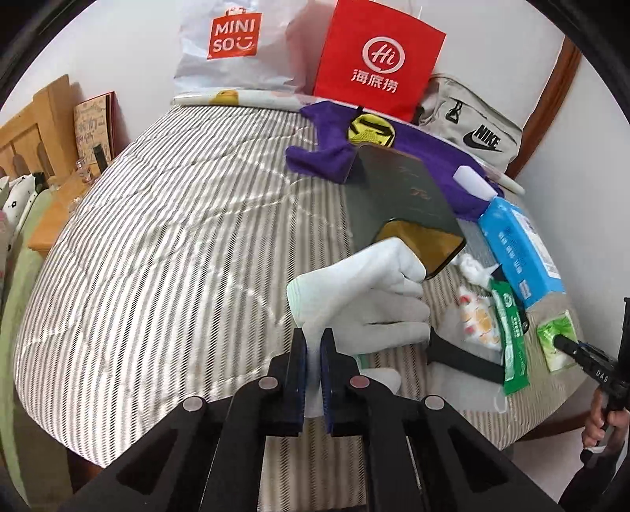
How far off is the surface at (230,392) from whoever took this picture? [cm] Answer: 12.7 cm
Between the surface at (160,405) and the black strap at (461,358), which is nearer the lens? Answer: The surface at (160,405)
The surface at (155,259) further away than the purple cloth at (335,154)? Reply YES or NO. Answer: NO
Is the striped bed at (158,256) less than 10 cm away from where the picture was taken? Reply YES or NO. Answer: NO
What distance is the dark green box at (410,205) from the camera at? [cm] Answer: 16.0 cm
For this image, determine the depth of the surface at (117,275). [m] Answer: 0.146 m
